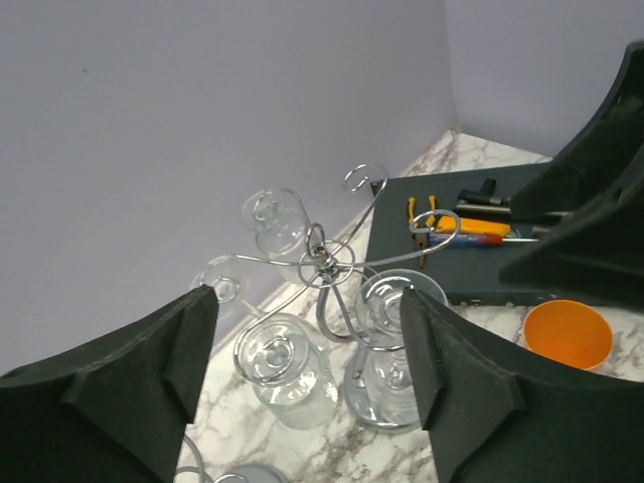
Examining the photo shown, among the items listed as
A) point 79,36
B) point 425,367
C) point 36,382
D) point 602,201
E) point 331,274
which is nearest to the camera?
point 36,382

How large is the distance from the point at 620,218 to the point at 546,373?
5.74 inches

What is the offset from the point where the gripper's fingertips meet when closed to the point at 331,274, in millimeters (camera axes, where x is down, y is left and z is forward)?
(7, -13, 225)

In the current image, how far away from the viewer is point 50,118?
0.45 metres

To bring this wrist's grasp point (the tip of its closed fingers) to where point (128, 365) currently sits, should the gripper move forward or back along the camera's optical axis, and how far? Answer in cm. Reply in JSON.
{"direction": "back", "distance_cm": 6.6}

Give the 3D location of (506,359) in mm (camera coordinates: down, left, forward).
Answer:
(23, -37, 80)

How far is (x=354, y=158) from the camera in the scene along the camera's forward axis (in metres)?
0.80

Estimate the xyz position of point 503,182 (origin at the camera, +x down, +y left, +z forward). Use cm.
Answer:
(-11.9, -33.4, 73.5)

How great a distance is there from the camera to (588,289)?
0.21 metres

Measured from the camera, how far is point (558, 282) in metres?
0.21

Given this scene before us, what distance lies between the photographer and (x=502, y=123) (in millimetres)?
864

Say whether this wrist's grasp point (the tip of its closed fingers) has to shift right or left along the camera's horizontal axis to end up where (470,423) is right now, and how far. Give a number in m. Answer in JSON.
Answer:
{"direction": "right", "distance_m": 0.037}

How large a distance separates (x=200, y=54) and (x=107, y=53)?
0.12 m

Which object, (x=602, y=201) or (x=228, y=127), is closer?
(x=602, y=201)

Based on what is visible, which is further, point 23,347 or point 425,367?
point 23,347

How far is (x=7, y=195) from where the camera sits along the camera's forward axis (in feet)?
1.50

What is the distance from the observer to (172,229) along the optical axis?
616 mm

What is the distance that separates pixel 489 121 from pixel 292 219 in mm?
662

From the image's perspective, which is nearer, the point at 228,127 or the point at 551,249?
the point at 551,249

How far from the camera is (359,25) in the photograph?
2.201 ft

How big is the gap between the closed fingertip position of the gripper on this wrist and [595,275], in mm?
155

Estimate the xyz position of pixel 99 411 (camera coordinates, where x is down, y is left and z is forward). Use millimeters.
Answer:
(31, 42, 73)

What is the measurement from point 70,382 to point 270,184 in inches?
25.56

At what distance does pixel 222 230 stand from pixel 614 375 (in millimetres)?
616

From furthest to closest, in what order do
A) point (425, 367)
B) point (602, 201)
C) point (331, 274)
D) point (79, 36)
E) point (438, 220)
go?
1. point (438, 220)
2. point (79, 36)
3. point (331, 274)
4. point (602, 201)
5. point (425, 367)

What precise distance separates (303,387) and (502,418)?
0.29m

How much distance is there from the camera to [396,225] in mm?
754
